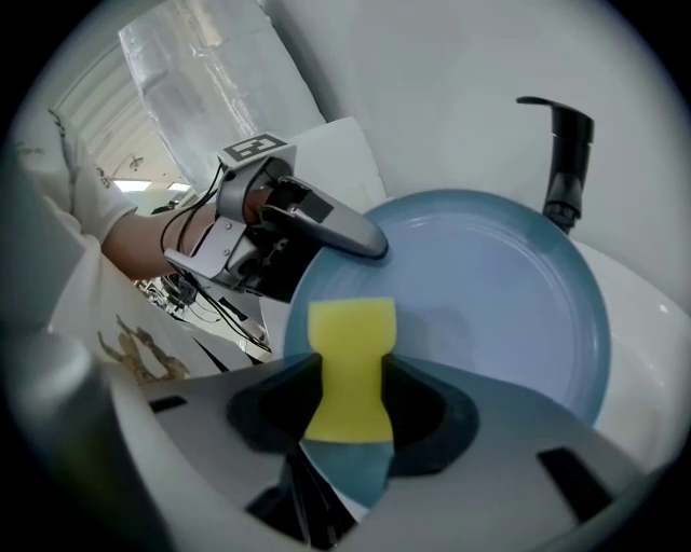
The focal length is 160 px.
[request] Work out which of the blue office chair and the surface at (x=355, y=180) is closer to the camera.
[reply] I can't find the blue office chair in this picture.
[request] What's the spatial distance between the surface at (x=212, y=234) and the surface at (x=283, y=372)?
[reply] About 4.5 inches.
[request] At which pixel can you see a scrubber, and how far away, in inches?
[reply] (x=351, y=361), 3.8 inches
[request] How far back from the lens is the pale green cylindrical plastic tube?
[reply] There isn't a pale green cylindrical plastic tube in this view.
[request] Between the surface at (x=408, y=303) and the surface at (x=311, y=210), which is nearer the lens?
[reply] That would be the surface at (x=311, y=210).
